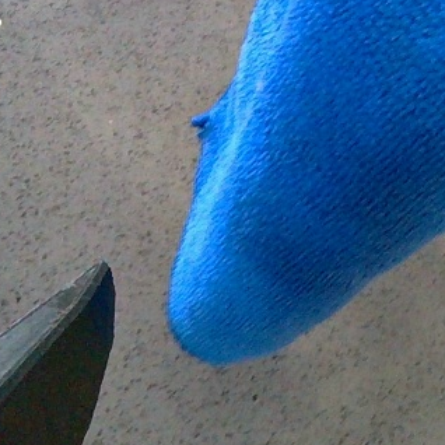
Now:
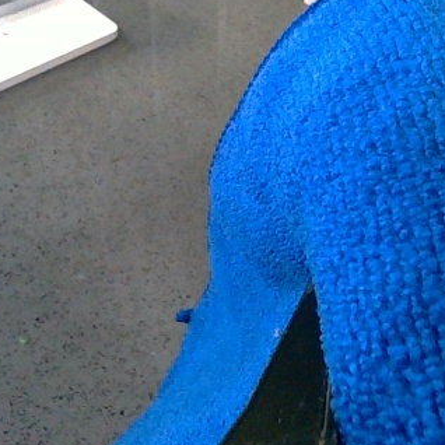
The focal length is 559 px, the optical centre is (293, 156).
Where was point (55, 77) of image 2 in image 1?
out of view
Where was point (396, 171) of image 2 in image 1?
moved
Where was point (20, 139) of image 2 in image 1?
out of view
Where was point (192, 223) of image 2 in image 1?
hidden
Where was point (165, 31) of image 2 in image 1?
out of view
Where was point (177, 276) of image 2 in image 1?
hidden
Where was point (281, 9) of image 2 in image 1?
out of view
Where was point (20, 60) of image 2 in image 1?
out of view
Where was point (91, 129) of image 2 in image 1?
out of view
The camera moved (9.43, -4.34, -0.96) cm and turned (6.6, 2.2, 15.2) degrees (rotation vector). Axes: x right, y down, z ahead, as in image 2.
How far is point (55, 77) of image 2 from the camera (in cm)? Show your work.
Same point in image 1: out of view, so can't triangulate
Depth by eye ≈ 51.1 cm
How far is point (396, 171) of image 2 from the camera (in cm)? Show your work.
Same point in image 1: it moved, so can't triangulate
Depth by eye ≈ 6.6 cm
